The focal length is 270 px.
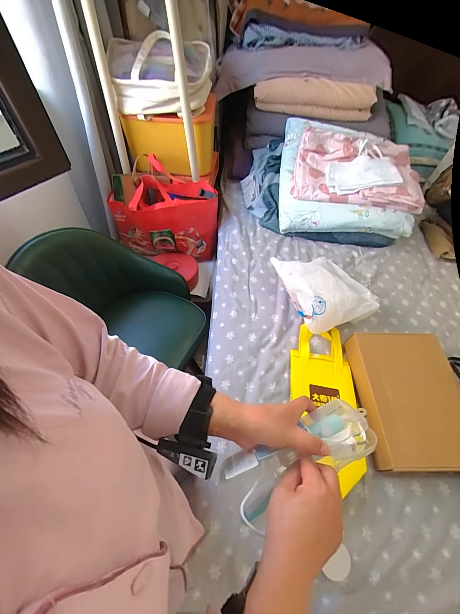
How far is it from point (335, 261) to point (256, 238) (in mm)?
337

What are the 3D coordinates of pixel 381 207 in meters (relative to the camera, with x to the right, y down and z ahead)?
(0.575, -0.379, 1.028)

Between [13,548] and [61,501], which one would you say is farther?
[61,501]

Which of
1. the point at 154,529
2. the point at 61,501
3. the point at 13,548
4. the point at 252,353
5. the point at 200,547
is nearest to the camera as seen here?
the point at 13,548

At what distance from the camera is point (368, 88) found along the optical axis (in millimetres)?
1089

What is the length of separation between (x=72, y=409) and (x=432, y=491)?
0.866 metres

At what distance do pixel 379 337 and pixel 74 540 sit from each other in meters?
0.846

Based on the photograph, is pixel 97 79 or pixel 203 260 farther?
pixel 203 260

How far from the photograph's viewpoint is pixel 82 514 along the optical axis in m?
0.156

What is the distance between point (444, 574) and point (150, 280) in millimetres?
1101

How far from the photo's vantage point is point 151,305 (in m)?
1.005

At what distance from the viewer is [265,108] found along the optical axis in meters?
1.187

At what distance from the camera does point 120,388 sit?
303 millimetres

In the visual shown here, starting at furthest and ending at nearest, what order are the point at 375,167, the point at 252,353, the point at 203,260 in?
the point at 203,260
the point at 375,167
the point at 252,353

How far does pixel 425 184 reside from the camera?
1332 millimetres

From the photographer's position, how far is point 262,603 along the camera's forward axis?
0.219m

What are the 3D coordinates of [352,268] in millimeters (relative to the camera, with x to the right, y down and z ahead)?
(483, -150, 1065)

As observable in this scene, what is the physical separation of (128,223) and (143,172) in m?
0.219

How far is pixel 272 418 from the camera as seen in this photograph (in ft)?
1.035

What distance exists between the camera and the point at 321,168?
1.131 meters

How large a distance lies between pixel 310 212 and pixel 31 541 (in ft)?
3.698

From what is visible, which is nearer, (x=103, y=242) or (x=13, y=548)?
(x=13, y=548)

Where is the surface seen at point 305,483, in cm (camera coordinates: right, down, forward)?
(7.6, 17.8, 27.2)
